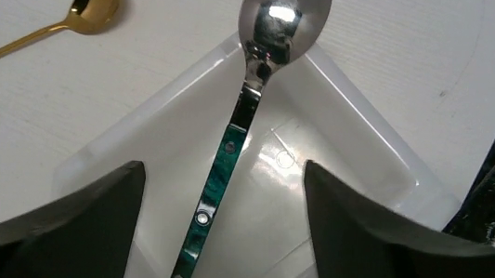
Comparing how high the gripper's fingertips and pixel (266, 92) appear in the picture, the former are lower.
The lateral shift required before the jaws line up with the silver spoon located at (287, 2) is 1.1 in to the right.
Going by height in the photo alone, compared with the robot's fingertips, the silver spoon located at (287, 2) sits higher.
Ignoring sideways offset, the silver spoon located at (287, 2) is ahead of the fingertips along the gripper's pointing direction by 2.7 in.
